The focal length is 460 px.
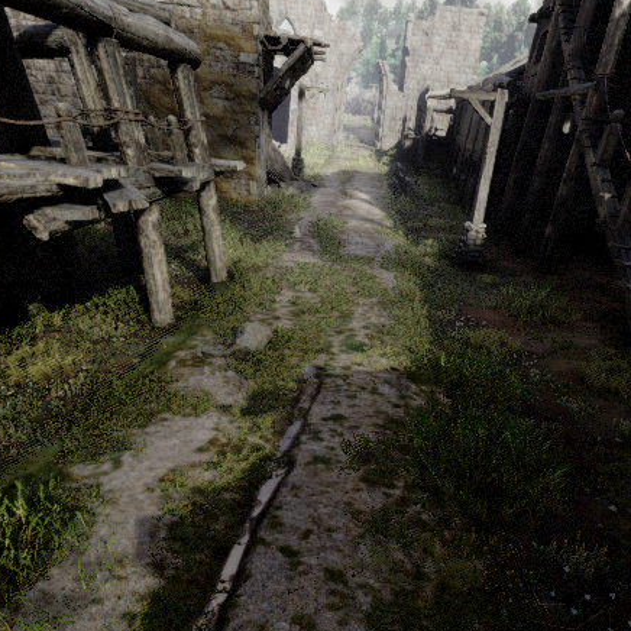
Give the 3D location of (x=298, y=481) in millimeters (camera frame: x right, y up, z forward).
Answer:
(-160, -1736, 4780)

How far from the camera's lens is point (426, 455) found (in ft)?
16.3

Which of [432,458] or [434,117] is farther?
[434,117]

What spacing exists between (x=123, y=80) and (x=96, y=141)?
3.61 metres

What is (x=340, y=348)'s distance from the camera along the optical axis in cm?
792

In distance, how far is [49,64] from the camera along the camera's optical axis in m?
19.7

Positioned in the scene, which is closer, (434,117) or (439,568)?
(439,568)

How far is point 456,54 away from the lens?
127 ft

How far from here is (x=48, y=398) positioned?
6.45 metres

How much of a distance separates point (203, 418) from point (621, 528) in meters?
4.79

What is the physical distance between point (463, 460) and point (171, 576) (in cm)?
306

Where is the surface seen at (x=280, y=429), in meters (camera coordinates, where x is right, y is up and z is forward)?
(-0.42, -1.40, 5.67)

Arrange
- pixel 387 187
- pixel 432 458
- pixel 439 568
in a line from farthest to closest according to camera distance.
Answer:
pixel 387 187, pixel 432 458, pixel 439 568

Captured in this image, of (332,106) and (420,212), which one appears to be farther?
(332,106)

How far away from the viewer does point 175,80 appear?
379 inches

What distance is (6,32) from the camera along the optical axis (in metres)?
8.11

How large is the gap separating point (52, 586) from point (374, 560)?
247 centimetres

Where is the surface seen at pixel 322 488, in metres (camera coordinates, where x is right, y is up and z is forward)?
(0.08, -1.78, 4.67)

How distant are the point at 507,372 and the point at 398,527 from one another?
12.4 feet

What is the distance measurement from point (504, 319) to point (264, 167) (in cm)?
1543

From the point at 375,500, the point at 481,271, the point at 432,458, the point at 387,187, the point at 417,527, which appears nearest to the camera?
the point at 417,527

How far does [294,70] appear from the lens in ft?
64.8

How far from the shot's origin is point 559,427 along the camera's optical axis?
6.13m
